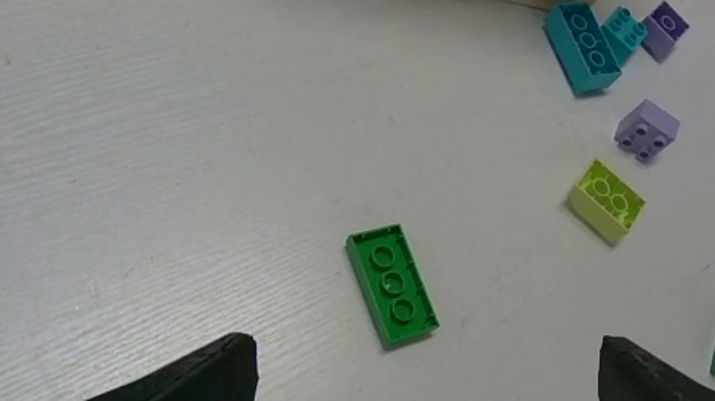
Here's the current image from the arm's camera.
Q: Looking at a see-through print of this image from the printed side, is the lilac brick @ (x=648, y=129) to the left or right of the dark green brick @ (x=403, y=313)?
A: right
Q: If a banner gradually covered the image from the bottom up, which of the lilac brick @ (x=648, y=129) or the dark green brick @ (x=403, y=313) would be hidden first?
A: the dark green brick
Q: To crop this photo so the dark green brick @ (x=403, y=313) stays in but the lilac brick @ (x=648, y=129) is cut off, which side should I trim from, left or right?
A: right
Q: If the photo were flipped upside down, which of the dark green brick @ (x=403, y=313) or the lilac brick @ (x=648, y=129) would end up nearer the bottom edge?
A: the lilac brick
